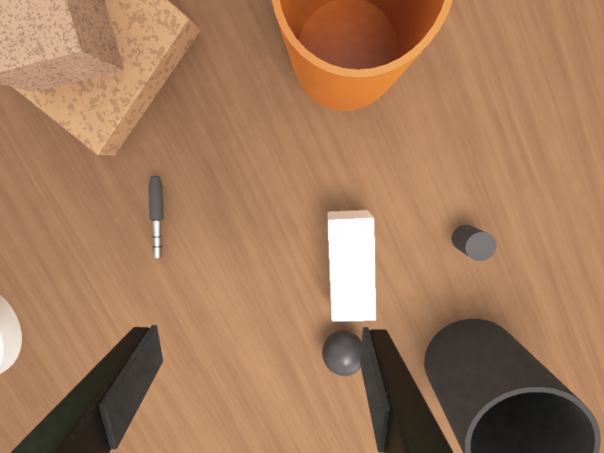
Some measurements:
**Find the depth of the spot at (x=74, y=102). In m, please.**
Around 0.230 m.

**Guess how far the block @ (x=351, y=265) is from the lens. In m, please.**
Around 0.225 m.

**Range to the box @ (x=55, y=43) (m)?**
Around 0.183 m.

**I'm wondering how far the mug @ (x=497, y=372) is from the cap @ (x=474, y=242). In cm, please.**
Around 7.8 cm.

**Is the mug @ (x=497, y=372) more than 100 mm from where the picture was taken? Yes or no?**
Yes.

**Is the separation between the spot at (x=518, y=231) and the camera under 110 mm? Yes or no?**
No.

